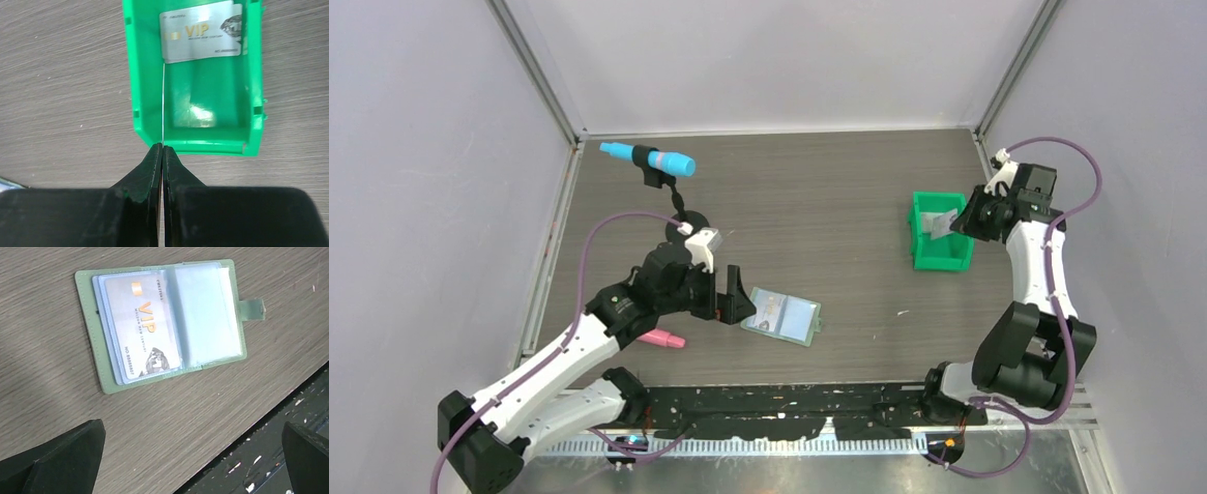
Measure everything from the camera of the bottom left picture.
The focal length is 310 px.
(1) By how much, and which way, is the VIP card at [142, 330] off to the side of the gripper?
Solution: 4.6 cm left
(2) In this wrist-cam shot, is the holder at [163, 324] on the left or the right side of the fingers?
Solution: Left
(3) Tool tip moves 30 cm along its heading. Still short of the VIP card at [142, 330] afterwards?
Solution: No
